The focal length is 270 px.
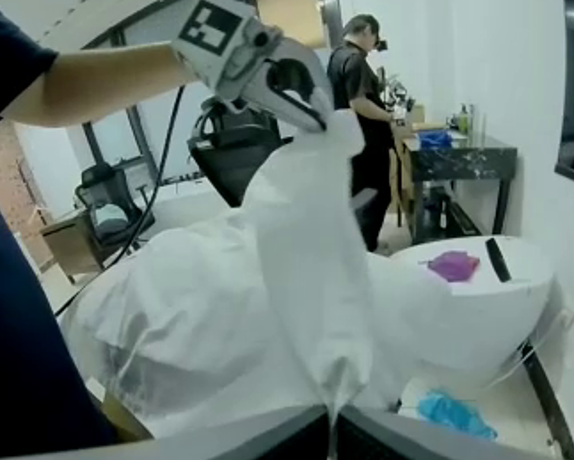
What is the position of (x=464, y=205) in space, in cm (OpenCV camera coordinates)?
(117.2, -20.4, 156.8)

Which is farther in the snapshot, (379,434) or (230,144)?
(230,144)

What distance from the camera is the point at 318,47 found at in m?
2.40

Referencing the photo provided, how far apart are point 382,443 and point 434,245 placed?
1155 mm

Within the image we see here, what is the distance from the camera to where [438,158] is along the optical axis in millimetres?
1069

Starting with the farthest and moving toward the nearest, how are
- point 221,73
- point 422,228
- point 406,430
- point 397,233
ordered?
point 397,233, point 422,228, point 221,73, point 406,430

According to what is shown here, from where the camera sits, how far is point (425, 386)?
918mm

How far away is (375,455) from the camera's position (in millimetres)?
67

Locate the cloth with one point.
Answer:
[310,238]

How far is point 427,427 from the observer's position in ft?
0.23

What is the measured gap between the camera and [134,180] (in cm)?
362.6

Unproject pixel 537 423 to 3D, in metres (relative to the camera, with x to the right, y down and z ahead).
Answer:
(0.946, 0.719, 0.581)

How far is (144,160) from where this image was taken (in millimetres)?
3443

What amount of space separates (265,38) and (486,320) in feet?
3.25

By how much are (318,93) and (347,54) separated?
138.3 centimetres

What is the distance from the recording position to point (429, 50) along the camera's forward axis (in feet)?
5.48

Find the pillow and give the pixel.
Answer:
[166, 322]

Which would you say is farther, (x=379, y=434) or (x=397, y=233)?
(x=397, y=233)

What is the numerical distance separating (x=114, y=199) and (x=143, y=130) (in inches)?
47.09
